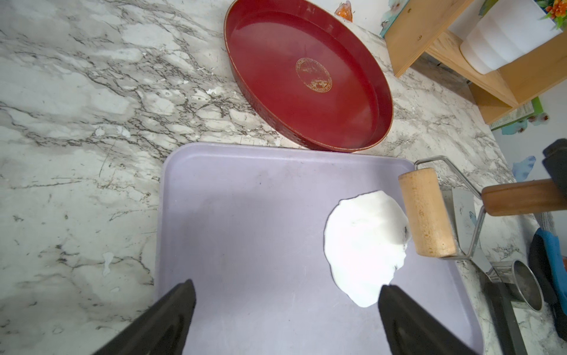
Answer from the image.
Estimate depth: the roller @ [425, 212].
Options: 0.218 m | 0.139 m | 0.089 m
0.218 m
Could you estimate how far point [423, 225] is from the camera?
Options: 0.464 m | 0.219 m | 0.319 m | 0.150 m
0.219 m
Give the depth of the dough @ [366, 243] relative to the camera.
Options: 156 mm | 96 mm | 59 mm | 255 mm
255 mm
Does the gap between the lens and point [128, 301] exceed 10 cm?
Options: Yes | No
Yes
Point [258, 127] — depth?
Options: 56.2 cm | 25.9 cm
25.9 cm
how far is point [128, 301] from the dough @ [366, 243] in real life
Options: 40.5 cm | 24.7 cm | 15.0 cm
24.7 cm
